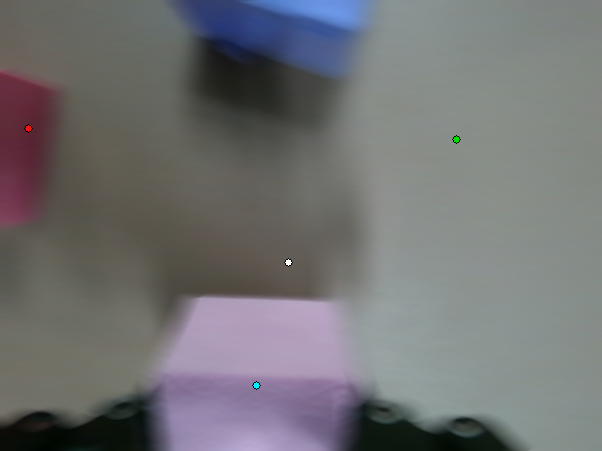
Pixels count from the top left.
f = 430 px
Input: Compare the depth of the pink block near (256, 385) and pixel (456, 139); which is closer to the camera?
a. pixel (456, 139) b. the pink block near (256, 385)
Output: b
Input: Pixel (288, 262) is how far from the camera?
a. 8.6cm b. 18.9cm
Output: b
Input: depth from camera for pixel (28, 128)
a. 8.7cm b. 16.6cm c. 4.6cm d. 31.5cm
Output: b
